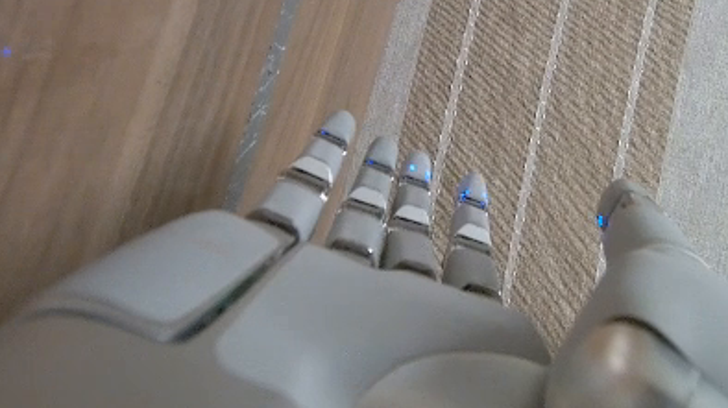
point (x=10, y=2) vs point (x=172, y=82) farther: point (x=172, y=82)
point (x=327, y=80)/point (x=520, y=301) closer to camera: point (x=327, y=80)
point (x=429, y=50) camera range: 0.48 m
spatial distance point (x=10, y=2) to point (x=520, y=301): 0.46 m
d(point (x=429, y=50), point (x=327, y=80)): 0.20 m
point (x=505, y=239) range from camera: 0.46 m
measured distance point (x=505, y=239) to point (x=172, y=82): 0.38 m
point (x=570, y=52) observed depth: 0.45 m
